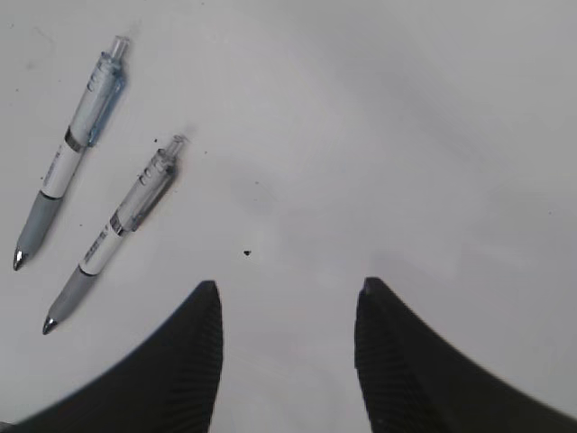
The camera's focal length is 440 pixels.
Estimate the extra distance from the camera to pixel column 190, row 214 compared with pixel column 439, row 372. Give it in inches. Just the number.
6.5
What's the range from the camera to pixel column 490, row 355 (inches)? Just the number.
8.9
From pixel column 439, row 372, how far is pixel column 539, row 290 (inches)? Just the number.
6.7
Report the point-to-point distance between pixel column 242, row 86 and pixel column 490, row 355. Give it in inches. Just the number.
7.3
